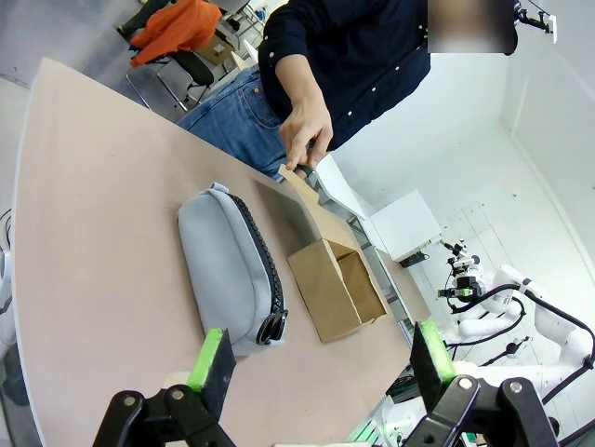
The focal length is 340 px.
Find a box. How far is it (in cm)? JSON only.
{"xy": [325, 293], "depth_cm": 61.9}
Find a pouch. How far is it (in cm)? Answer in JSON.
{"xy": [224, 270], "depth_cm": 37.2}
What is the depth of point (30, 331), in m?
0.192
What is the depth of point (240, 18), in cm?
250.7
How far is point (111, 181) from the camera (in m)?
0.357
